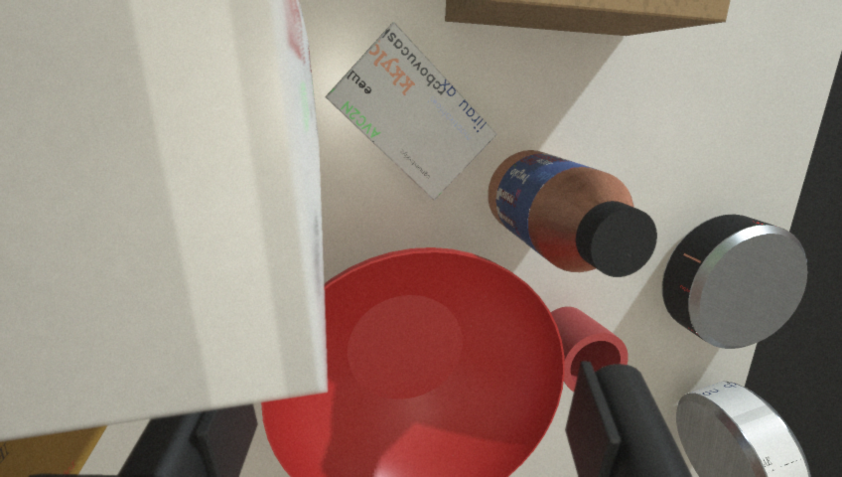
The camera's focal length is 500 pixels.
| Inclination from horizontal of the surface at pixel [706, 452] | 90° |
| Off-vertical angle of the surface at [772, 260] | 90° |
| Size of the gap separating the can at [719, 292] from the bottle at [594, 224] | 0.087 meters |
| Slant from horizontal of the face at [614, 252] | 0° |
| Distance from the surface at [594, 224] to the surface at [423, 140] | 0.105 meters |
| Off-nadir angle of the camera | 21° |
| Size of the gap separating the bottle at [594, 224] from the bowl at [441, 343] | 0.016 meters |
